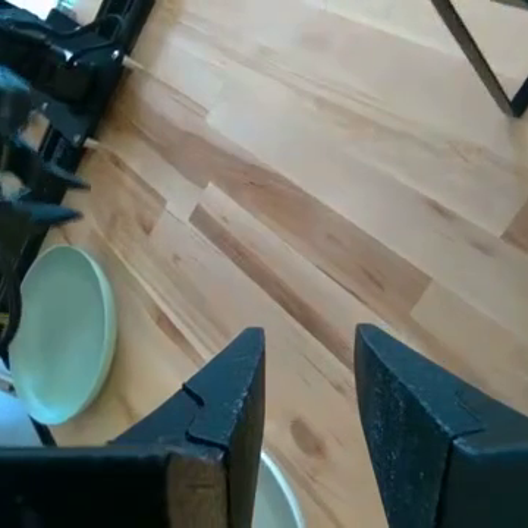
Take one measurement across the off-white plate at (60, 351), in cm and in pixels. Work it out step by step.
Real size ≈ 20.2 cm
Opposite edges: (46, 422), (81, 250)
Apparent size = sqrt((81 - 46)^2 + (422 - 250)^2) = 176 px
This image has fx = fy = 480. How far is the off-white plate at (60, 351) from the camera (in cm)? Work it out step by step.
Depth = focal length * real size / apparent size = 480 * 20.2 / 176 = 55.1 cm
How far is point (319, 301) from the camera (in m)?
0.372
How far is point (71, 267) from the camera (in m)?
0.565
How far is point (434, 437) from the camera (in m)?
0.065
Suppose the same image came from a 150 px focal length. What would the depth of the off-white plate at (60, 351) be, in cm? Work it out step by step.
Depth = focal length * real size / apparent size = 150 * 20.2 / 176 = 17.2 cm
